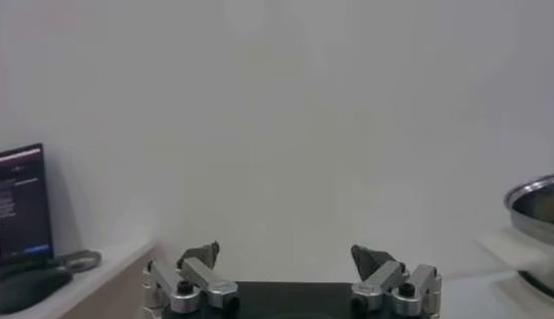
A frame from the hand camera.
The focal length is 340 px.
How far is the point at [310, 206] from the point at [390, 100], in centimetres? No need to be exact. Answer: 27 centimetres
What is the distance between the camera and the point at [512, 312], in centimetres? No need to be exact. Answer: 34 centimetres
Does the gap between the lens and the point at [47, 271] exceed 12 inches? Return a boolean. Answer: True
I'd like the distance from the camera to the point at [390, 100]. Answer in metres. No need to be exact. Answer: 0.67 metres
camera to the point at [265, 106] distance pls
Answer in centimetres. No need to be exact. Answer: 70 centimetres
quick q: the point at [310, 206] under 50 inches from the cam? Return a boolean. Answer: True
